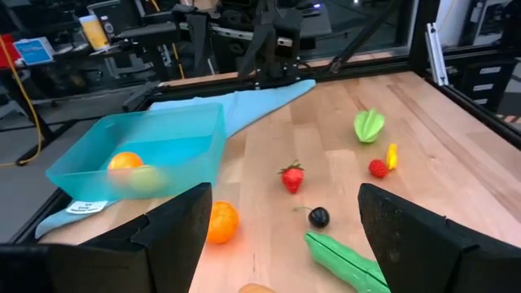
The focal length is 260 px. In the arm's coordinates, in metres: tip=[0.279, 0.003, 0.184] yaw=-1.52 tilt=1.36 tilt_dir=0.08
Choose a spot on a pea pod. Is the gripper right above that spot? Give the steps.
Pea pod: at (355, 268)
Where the gripper would land: below the image
Gap right in the image ≈ 0.055 m
Gap up in the image ≈ 0.067 m
Image right, in the arm's axes = (cos(yaw), sin(yaw)) = (cos(-1.52), sin(-1.52)) = (0.051, -0.999)
Image up, in the arm's axes = (-sin(yaw), cos(yaw)) = (0.999, 0.051)
Move = gap right × image right + gap up × image up = 0.055 × (0.051, -0.999) + 0.067 × (0.999, 0.051) = (0.070, -0.052) m
Goal = tip + move = (0.279, 0.003) + (0.070, -0.052) = (0.349, -0.049) m
Length of the move = √(0.070² + (-0.052)²) = 0.087 m
Lined up (within 0.02 m)? 0.087 ≥ 0.02, so no
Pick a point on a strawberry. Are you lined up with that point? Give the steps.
Strawberry: at (291, 173)
Where the gripper would land: below the image
Gap right in the image ≈ 0.009 m
Gap up in the image ≈ 0.215 m
Image right, in the arm's axes = (cos(yaw), sin(yaw)) = (cos(-1.52), sin(-1.52)) = (0.051, -0.999)
Image up, in the arm's axes = (-sin(yaw), cos(yaw)) = (0.999, 0.051)
Move = gap right × image right + gap up × image up = 0.009 × (0.051, -0.999) + 0.215 × (0.999, 0.051) = (0.215, 0.002) m
Goal = tip + move = (0.279, 0.003) + (0.215, 0.002) = (0.494, 0.005) m
Length of the move = √(0.215² + 0.002²) = 0.215 m
Lined up (within 0.02 m)? 0.215 ≥ 0.02, so no
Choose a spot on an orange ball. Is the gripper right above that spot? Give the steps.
Orange ball: at (223, 227)
Where the gripper would land: below the image
Gap right in the image ≈ -0.079 m
Gap up in the image ≈ 0.129 m
Image right, in the arm's axes = (cos(yaw), sin(yaw)) = (cos(-1.52), sin(-1.52)) = (0.051, -0.999)
Image up, in the arm's axes = (-sin(yaw), cos(yaw)) = (0.999, 0.051)
Move = gap right × image right + gap up × image up = -0.079 × (0.051, -0.999) + 0.129 × (0.999, 0.051) = (0.125, 0.086) m
Goal = tip + move = (0.279, 0.003) + (0.125, 0.086) = (0.404, 0.089) m
Length of the move = √(0.125² + 0.086²) = 0.152 m
Lined up (within 0.02 m)? 0.152 ≥ 0.02, so no
